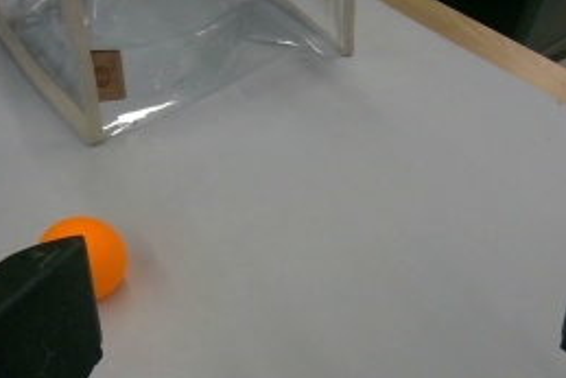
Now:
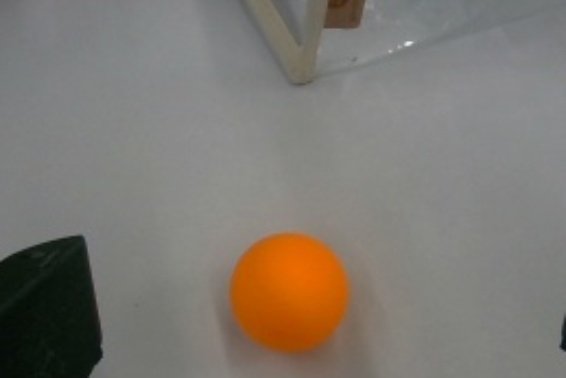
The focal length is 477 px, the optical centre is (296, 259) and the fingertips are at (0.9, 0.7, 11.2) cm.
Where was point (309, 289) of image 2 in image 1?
[97, 252]
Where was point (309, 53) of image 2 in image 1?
[93, 119]
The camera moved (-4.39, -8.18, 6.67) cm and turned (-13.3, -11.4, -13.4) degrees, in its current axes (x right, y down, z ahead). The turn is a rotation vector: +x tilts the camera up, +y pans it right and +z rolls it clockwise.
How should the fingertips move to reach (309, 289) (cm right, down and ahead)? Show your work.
Match in image 1: (97, 252)
Lens distortion: small
Corrected for the turn = (97, 252) rotated by (13.3, 11.4, 13.4) degrees = (215, 108)
Shift in y = 108 - 289 = -181 px
Pixels from centre = 108 - 259 = -151 px
Depth = (focal length · move down - pixels from centre · move ahead) / shift = (477 · (-8.18) - (-151) · 6.67) / (-181) = (-3901.86 - (-1007.17)) / (-181) = -2894.69 / (-181) = 16.0 cm
Right of the camera = (x - centre x) · depth / focal length = (309 - 296) · 16.0 / 477 = 0.4 cm
Down from the camera = (y - centre y) · depth / focal length = (289 - 259) · 16.0 / 477 = 1.0 cm
From the fingertips = (right, down, depth) - fingertips = (0.4, 1.0, 16.0) - (0.9, 0.7, 11.2) = (-0.5, 0.3, 4.8) cm
Is that point where the fingertips would close? no
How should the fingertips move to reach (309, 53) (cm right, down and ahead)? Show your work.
Match in image 1: (93, 119)
Lens distortion: small
Corrected for the turn = (93, 119) rotated by (13.3, 11.4, 13.4) degrees = (234, -36)
Shift in y = -36 - 53 = -89 px
Pixels from centre = -36 - 259 = -295 px
Depth = (focal length · move down - pixels from centre · move ahead) / shift = (477 · (-8.18) - (-295) · 6.67) / (-89) = (-3901.86 - (-1967.65)) / (-89) = -1934.21 / (-89) = 21.7 cm
Right of the camera = (x - centre x) · depth / focal length = (309 - 296) · 21.7 / 477 = 0.6 cm
Down from the camera = (y - centre y) · depth / focal length = (53 - 259) · 21.7 / 477 = -9.4 cm
From the fingertips = (right, down, depth) - fingertips = (0.6, -9.4, 21.7) - (0.9, 0.7, 11.2) = (-0.3, -10.1, 10.5) cm
Is that point where the fingertips would close? no
